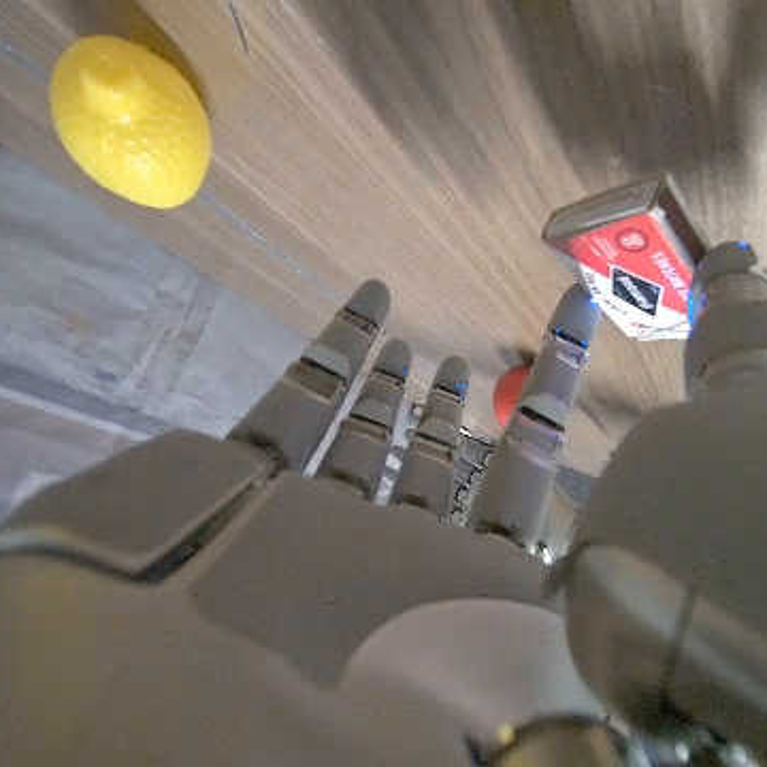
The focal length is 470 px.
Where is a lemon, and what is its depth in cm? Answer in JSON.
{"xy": [131, 122], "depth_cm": 19.0}
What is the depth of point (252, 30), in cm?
17.3
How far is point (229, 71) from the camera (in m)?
0.201
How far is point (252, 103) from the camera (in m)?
0.216
